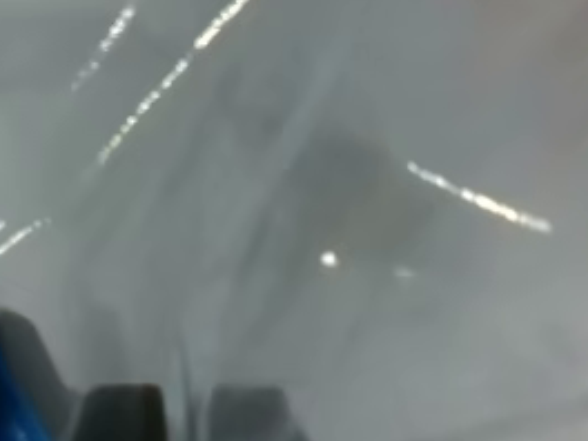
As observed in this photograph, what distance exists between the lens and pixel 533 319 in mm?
286

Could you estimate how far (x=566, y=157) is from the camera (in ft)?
0.92

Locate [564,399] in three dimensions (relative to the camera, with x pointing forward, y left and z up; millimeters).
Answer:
(287, -54, -36)

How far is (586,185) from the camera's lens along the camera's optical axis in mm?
278

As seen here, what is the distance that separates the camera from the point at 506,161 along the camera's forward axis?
28.6 cm

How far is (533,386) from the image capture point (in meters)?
0.29

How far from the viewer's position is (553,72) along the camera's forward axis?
0.28 m

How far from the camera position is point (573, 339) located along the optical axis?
283mm

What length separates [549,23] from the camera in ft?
0.92

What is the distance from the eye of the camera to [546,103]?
0.28 m
